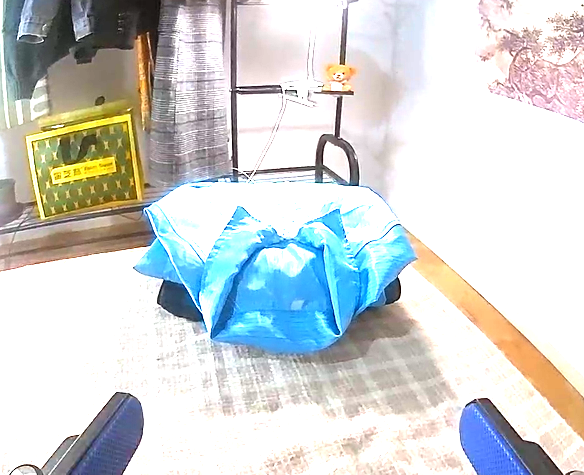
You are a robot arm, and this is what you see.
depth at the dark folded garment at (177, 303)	47.1 centimeters
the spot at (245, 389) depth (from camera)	38.1 centimeters
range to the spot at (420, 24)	127.8 centimeters
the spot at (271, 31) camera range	133.0 centimeters
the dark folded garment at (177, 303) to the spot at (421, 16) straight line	139.0 centimeters
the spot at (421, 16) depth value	125.4 centimeters
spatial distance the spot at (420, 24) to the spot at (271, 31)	57.5 centimeters
